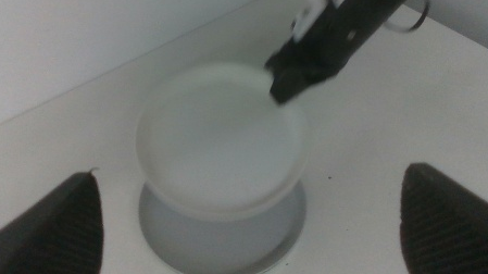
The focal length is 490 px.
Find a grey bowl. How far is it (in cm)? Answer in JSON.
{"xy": [212, 239], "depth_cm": 53.1}
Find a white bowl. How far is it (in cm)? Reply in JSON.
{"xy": [217, 144], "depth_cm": 53.7}
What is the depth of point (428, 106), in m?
0.672
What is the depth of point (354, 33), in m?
0.433
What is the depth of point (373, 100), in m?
0.681
